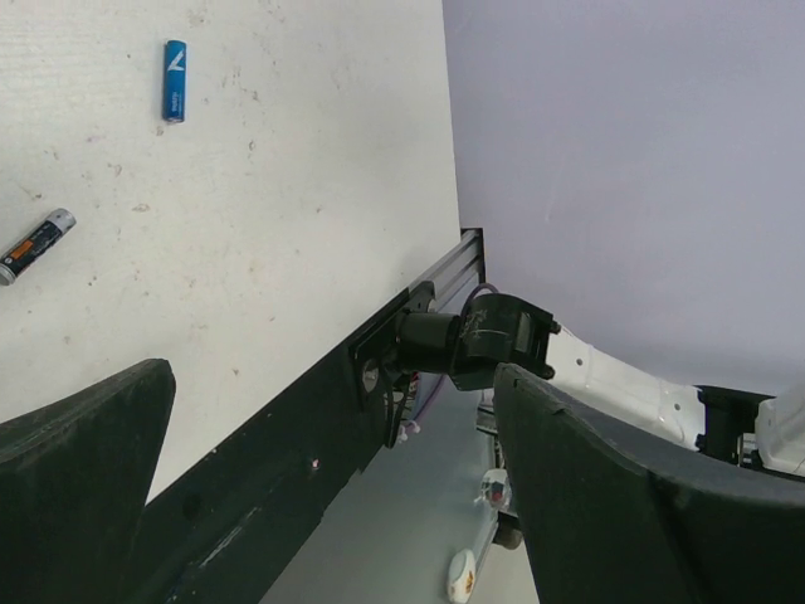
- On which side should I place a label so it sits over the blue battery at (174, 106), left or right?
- Left.
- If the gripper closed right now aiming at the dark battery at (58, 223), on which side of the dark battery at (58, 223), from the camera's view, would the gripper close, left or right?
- Right.
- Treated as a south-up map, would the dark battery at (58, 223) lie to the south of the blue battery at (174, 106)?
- No.
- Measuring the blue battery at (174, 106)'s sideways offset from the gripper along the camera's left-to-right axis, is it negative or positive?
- Negative.
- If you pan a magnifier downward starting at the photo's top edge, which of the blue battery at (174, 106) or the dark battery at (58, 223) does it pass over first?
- The blue battery.
